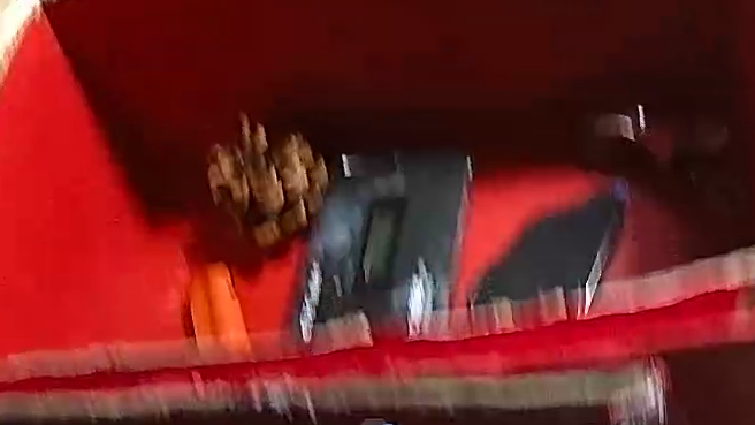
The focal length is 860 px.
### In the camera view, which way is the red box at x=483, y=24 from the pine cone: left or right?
right

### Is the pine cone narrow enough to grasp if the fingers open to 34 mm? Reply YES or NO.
NO

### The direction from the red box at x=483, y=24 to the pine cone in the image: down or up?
down

